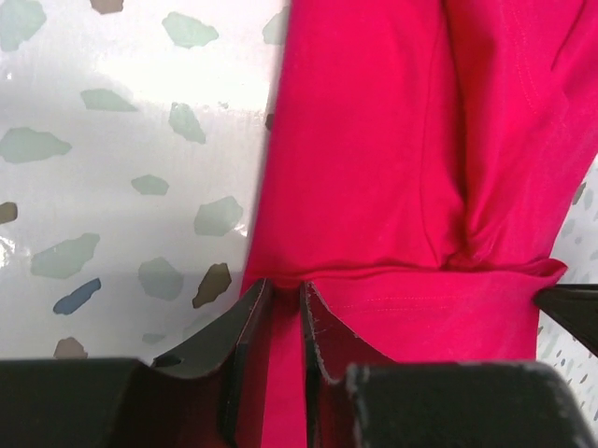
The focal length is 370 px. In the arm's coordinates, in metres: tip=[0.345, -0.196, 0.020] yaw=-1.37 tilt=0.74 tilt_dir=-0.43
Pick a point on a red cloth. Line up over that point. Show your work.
Red cloth: at (433, 144)
Going straight down, the gripper lands at: (278, 281)
Error right in the image ≈ 0.082 m
Error up in the image ≈ 0.056 m
Image right, in the arm's axes = (cos(yaw), sin(yaw)) = (cos(-1.37), sin(-1.37)) = (0.199, -0.980)
Image up, in the arm's axes = (-sin(yaw), cos(yaw)) = (0.980, 0.199)
Move = error right · image right + error up · image up = 0.082 · (0.199, -0.980) + 0.056 · (0.980, 0.199) = (0.071, -0.069) m
Goal = tip + move = (0.345, -0.196) + (0.071, -0.069) = (0.416, -0.265) m
Distance to move = √(0.071² + (-0.069)²) = 0.099 m
Lined up to begin with (within 0.02 m)? 0.099 ≥ 0.02, so no
